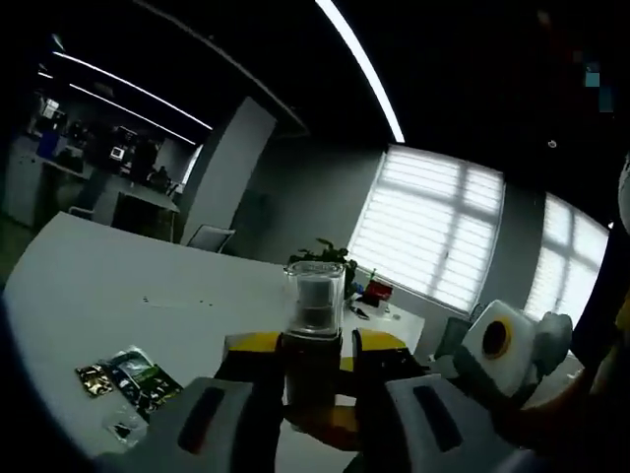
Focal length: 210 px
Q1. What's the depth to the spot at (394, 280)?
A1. ~237.2 centimeters

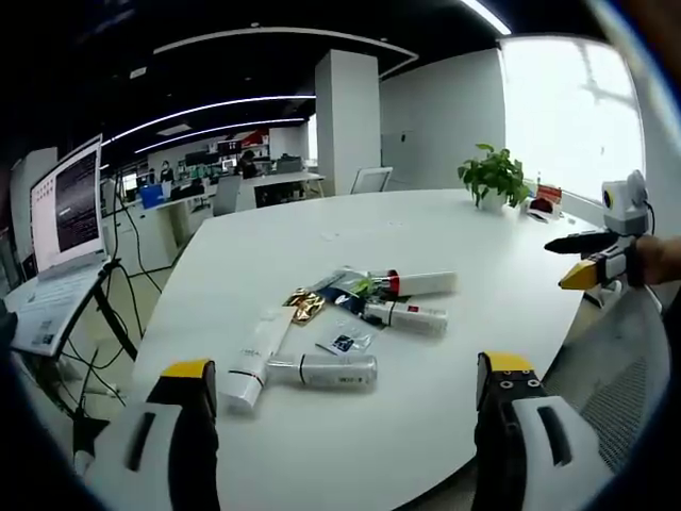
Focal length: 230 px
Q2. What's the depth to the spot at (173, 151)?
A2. ~447.7 centimeters

